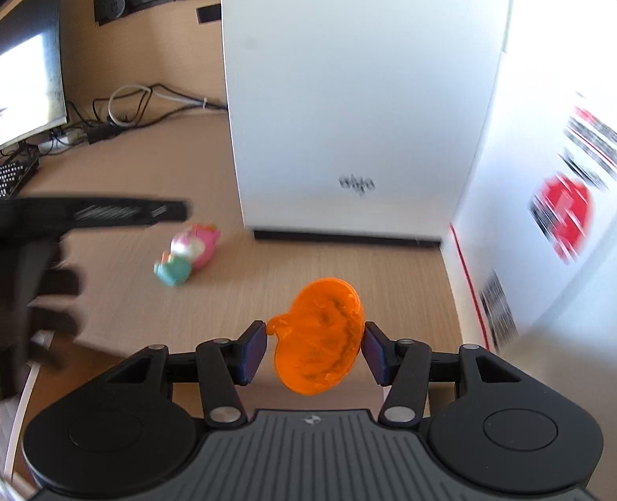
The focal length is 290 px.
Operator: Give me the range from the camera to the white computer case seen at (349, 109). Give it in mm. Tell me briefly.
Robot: Maybe 193 mm.
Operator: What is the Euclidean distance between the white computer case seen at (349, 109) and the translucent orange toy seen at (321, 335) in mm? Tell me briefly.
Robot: It's about 156 mm.
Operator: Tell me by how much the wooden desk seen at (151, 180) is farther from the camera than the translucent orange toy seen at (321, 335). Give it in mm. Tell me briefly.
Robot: That's about 276 mm.
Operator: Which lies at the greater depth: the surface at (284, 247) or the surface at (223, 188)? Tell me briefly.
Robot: I'd go with the surface at (223, 188).
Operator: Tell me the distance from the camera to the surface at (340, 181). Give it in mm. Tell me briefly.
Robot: It's about 233 mm away.
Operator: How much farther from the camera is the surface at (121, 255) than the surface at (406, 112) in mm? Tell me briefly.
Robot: I'd say 98 mm.
